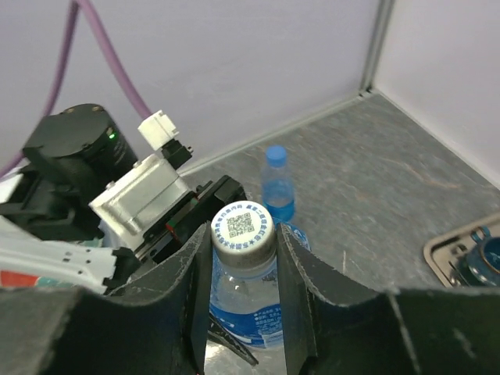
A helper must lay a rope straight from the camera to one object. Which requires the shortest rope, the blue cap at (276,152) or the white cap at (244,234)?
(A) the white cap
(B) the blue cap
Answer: A
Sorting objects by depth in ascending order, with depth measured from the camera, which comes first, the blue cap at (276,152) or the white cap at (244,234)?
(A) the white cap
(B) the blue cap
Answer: A
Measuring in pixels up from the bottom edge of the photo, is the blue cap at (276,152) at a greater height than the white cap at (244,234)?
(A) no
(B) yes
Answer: B
